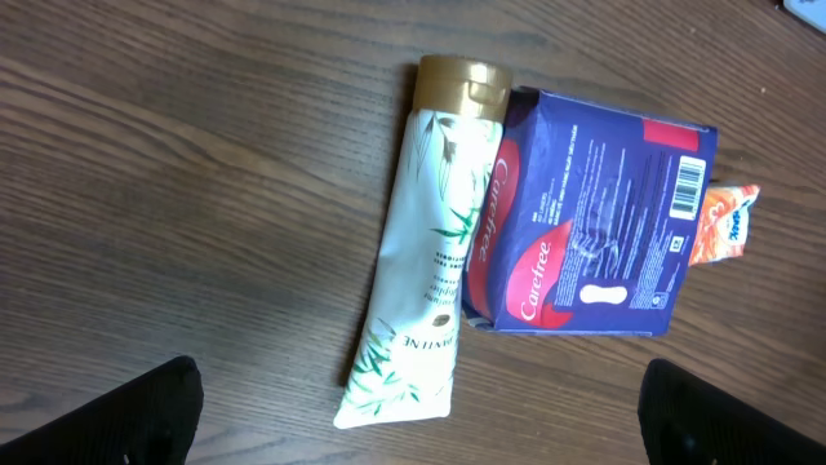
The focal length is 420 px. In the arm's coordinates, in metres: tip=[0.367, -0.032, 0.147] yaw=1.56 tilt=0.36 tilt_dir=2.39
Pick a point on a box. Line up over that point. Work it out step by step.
Box: pixel (577, 264)
Going straight down, the gripper lands at: (347, 243)
Gap right in the image ~ 0.111 m
Gap up in the image ~ -0.004 m
Image right, in the arm's axes = (cos(yaw), sin(yaw)) = (cos(1.56), sin(1.56)) = (0.011, 1.000)
Image up, in the arm's axes = (-sin(yaw), cos(yaw)) = (-1.000, 0.011)
Move = gap right * image right + gap up * image up = 0.111 * (0.011, 1.000) + (-0.004) * (-1.000, 0.011) = (0.005, 0.111) m
Target = tip + move = (0.367, -0.032) + (0.005, 0.111) = (0.372, 0.079) m
Distance to move = sqrt(0.005**2 + 0.111**2) = 0.111 m
Lined up already (within 0.02 m)? 0.111 >= 0.02, so no
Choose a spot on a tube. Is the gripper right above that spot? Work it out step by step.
Tube: pixel (400, 385)
Going straight down, the gripper lands at: (347, 243)
Gap right in the image ~ 0.026 m
Gap up in the image ~ -0.077 m
Image right, in the arm's axes = (cos(yaw), sin(yaw)) = (cos(1.56), sin(1.56)) = (0.011, 1.000)
Image up, in the arm's axes = (-sin(yaw), cos(yaw)) = (-1.000, 0.011)
Move = gap right * image right + gap up * image up = 0.026 * (0.011, 1.000) + (-0.077) * (-1.000, 0.011) = (0.077, 0.025) m
Target = tip + move = (0.367, -0.032) + (0.077, 0.025) = (0.444, -0.007) m
Distance to move = sqrt(0.077**2 + 0.025**2) = 0.081 m
Lined up (within 0.02 m)? 0.081 >= 0.02, so no
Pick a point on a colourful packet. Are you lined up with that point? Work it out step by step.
Colourful packet: pixel (729, 200)
Going straight down, the gripper lands at: (347, 243)
Gap right in the image ~ 0.239 m
Gap up in the image ~ 0.024 m
Image right, in the arm's axes = (cos(yaw), sin(yaw)) = (cos(1.56), sin(1.56)) = (0.011, 1.000)
Image up, in the arm's axes = (-sin(yaw), cos(yaw)) = (-1.000, 0.011)
Move = gap right * image right + gap up * image up = 0.239 * (0.011, 1.000) + 0.024 * (-1.000, 0.011) = (-0.021, 0.239) m
Target = tip + move = (0.367, -0.032) + (-0.021, 0.239) = (0.346, 0.207) m
Distance to move = sqrt((-0.021)**2 + 0.239**2) = 0.240 m
Lined up (within 0.02 m)? 0.240 >= 0.02, so no
